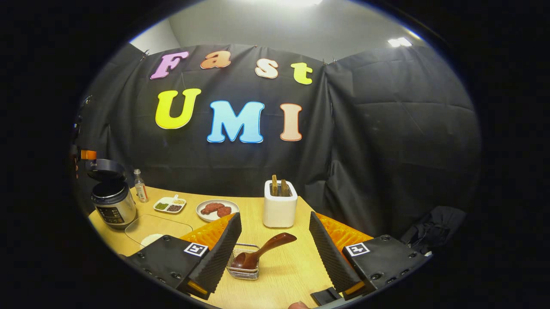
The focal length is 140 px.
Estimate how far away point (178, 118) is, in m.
0.684
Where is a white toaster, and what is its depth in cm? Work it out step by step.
Pixel: (279, 209)
Endpoints: (263, 203), (296, 205)
Size in pixels = √((296 − 263)² + (205 − 203)²) = 33 px
Actual size ≈ 11.3 cm
Depth = focal length × actual size / size in pixels = 140 × 11.3 / 33 = 47.9 cm
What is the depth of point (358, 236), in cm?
7.7
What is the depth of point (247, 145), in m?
0.850
